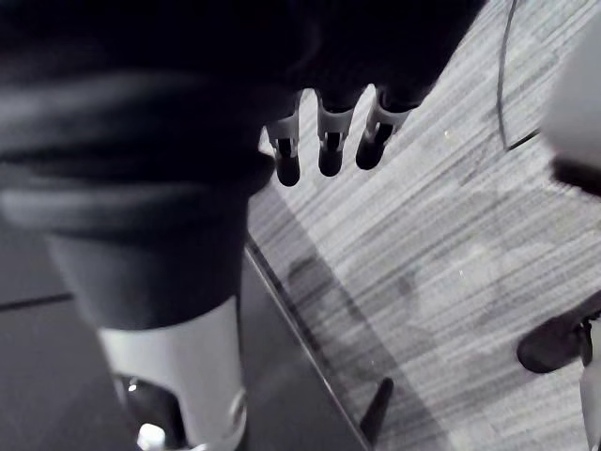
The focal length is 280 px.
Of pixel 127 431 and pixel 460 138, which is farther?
pixel 460 138

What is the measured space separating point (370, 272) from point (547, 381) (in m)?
0.36

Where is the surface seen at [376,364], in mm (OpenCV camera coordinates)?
(193, 301, 658)

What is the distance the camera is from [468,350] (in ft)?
1.84

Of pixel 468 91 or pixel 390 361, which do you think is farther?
pixel 390 361

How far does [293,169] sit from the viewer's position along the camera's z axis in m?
0.16

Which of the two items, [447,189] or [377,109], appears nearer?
[377,109]

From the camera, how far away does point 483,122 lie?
0.54 m

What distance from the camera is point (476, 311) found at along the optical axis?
554 mm

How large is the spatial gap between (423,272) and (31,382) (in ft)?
2.02

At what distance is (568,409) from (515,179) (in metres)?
0.41

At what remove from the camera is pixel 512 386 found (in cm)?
52.7

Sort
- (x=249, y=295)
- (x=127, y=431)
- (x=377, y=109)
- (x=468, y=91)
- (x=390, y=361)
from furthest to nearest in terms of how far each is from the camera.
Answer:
(x=390, y=361)
(x=468, y=91)
(x=249, y=295)
(x=127, y=431)
(x=377, y=109)

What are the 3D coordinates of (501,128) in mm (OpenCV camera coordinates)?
(386, -196, 525)

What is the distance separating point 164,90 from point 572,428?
76.3 cm

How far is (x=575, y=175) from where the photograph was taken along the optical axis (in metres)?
0.16

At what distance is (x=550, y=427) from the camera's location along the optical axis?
49.6 centimetres

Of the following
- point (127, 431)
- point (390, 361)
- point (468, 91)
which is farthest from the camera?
point (390, 361)

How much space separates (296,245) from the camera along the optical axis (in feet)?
2.50

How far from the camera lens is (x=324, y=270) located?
72.2 cm

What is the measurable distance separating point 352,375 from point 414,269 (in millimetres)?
302

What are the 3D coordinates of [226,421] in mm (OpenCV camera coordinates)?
(-16, 44, 67)

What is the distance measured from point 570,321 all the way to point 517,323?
0.246ft
